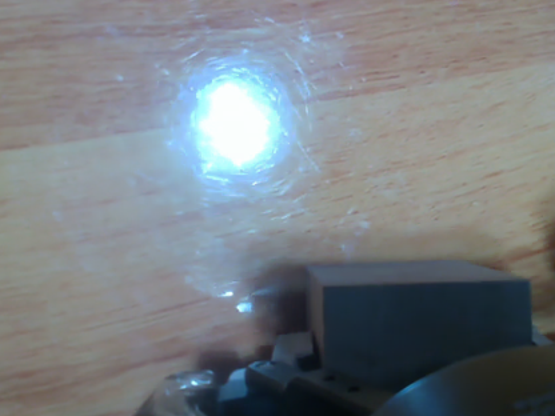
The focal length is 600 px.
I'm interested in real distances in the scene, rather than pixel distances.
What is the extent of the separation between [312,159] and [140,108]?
65mm

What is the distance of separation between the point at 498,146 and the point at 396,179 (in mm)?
41

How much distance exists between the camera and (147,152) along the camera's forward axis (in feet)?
0.727

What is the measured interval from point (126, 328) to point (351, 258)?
8.6 centimetres

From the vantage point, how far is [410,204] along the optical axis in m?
0.225

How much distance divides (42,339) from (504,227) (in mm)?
175

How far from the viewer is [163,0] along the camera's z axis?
22.1 cm

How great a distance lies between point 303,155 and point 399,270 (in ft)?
0.191

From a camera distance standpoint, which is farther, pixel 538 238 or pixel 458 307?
pixel 538 238

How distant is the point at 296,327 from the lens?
22.4 centimetres

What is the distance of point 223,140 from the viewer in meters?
0.223

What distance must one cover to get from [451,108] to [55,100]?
14.5 centimetres

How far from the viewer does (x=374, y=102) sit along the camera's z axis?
22.4cm

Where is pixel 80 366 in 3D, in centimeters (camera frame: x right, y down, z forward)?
(-7.1, 5.7, 22.1)

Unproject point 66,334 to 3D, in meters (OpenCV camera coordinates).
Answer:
(-0.076, 0.045, 0.221)

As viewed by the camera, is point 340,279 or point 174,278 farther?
point 174,278

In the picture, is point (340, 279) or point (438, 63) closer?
point (340, 279)

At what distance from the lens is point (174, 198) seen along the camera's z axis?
22.2cm

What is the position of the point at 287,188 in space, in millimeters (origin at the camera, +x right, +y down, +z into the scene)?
(4, -7, 224)

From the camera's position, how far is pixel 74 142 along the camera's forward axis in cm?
22.0

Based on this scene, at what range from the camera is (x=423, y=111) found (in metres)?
0.225
